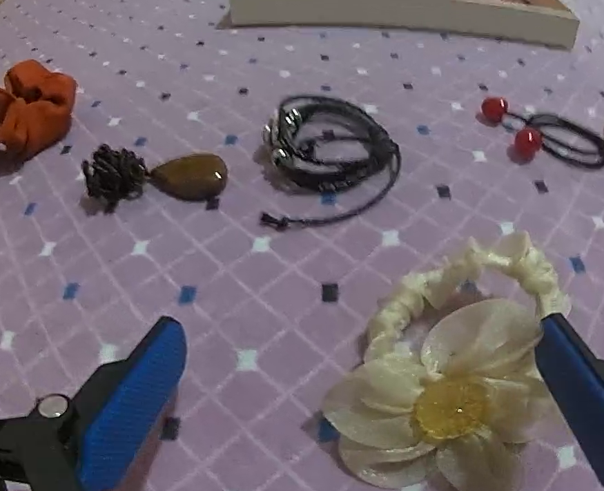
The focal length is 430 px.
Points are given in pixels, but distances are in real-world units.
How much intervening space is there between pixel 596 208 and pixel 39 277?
266 millimetres

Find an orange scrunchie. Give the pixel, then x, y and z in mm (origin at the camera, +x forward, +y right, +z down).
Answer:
(12,116), at (200, -173, -68)

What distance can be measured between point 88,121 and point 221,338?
185 millimetres

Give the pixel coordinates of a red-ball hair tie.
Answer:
(547, 137)

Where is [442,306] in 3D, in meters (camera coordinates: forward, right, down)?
(0.145, 0.049, 0.023)

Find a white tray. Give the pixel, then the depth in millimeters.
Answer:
(399, 12), 318 millimeters

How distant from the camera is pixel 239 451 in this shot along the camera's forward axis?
124mm

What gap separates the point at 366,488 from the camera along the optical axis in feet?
0.378

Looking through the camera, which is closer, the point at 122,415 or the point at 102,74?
the point at 122,415

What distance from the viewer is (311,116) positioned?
23.0 centimetres

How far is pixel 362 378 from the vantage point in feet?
0.377

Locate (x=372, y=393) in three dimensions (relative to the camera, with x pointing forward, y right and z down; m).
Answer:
(0.113, 0.019, 0.042)

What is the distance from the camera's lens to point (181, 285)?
0.162 meters

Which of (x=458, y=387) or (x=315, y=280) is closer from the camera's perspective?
(x=458, y=387)

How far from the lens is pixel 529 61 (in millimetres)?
286

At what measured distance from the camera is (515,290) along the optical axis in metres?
0.149

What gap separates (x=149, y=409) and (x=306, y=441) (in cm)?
5.3

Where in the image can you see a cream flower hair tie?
(447, 402)

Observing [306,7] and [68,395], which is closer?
[68,395]

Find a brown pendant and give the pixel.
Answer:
(188, 176)

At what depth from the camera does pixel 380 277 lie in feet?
0.524

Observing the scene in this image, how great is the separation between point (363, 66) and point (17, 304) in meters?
0.258
